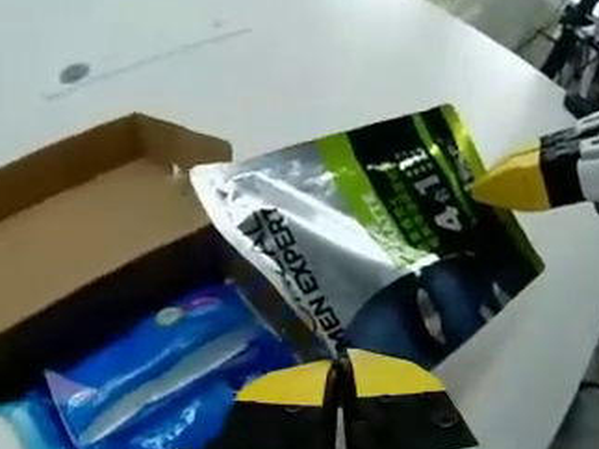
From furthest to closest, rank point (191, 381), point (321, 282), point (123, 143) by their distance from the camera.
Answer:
1. point (123, 143)
2. point (191, 381)
3. point (321, 282)

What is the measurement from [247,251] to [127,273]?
77mm

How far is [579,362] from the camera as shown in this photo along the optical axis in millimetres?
266

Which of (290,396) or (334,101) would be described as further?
(334,101)

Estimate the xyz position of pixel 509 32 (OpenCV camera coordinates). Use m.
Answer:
(1.296, -1.173, 1.979)

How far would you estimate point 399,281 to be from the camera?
0.163 meters

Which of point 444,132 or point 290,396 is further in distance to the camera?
point 444,132

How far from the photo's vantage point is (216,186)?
0.511 feet

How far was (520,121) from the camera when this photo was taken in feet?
1.548

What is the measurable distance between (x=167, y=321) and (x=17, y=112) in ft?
1.076

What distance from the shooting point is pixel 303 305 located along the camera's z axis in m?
0.148

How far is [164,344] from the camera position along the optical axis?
0.190 metres

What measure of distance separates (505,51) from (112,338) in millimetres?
757

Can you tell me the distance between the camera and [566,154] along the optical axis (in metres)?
0.146

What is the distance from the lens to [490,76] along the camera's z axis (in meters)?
0.536

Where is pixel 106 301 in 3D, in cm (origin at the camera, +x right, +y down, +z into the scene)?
(-9.9, 4.1, 18.3)

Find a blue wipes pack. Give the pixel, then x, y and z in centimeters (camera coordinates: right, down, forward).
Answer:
[154,377], at (-7.3, 7.8, 17.8)

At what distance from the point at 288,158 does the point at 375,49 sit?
420mm
